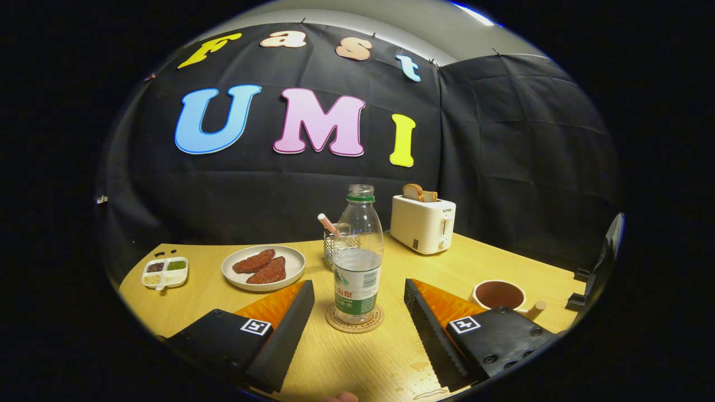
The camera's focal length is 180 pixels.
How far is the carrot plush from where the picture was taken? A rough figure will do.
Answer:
There isn't a carrot plush in this view.
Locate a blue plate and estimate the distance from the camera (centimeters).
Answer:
I can't answer that: there isn't a blue plate in the photo.
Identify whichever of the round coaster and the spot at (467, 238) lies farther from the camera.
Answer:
The spot at (467, 238) is farther.
